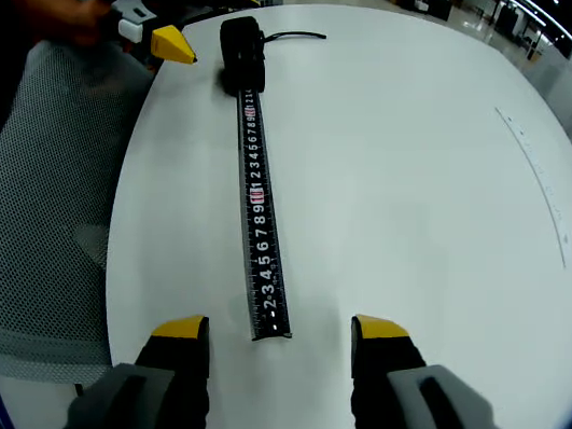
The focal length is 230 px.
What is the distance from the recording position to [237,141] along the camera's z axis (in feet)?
0.692

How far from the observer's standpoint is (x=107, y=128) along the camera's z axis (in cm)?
20.9

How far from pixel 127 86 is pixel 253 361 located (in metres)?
0.380

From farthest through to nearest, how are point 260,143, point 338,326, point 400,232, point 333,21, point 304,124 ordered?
1. point 333,21
2. point 304,124
3. point 260,143
4. point 400,232
5. point 338,326

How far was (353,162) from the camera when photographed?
0.197 meters

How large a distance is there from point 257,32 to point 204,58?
0.160 m

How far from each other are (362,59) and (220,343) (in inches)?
15.26

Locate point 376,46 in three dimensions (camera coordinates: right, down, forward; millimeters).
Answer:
(159, -290, 294)

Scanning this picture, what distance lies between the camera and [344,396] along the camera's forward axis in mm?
124

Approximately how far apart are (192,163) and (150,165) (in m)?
0.053

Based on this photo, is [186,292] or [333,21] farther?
[333,21]

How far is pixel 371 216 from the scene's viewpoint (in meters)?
0.177

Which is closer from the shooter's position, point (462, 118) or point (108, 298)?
point (108, 298)

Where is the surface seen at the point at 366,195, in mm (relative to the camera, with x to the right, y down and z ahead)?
(68, -16, 184)

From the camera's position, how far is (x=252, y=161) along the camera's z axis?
18.7 cm

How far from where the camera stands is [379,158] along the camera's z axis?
198 millimetres

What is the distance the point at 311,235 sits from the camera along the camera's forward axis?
173mm

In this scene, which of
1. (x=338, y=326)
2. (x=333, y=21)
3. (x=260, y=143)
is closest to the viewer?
(x=338, y=326)

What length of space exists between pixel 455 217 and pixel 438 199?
0.024 meters

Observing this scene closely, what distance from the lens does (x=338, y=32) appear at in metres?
0.316

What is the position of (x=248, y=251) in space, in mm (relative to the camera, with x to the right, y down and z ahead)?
(-26, 26, 155)

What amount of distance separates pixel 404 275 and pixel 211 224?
0.160 m

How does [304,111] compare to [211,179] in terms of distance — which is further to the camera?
[304,111]
